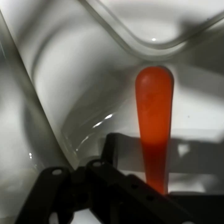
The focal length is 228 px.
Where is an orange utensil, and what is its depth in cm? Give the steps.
Location: (153, 114)
Edge pixels: (139, 129), (170, 130)
Size in the image = sqrt((170 - 139)^2 + (130 - 129)^2) = 31 px
True size: about 2.2 cm
Depth = focal length * true size / size in the image = 228 * 2.2 / 31 = 16.2 cm
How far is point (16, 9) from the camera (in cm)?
17.1
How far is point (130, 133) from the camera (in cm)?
16.3
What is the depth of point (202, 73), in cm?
15.1
